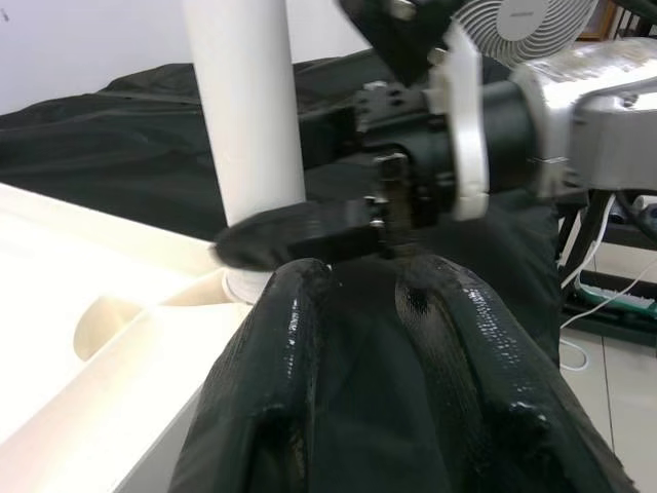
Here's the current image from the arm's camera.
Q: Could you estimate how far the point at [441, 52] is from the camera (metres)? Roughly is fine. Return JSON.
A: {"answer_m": 0.15}
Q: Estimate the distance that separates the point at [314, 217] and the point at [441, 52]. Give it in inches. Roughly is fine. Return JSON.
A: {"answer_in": 3}
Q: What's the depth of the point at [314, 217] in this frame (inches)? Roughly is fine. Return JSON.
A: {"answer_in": 7}
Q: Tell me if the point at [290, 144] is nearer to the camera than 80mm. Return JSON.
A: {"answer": false}
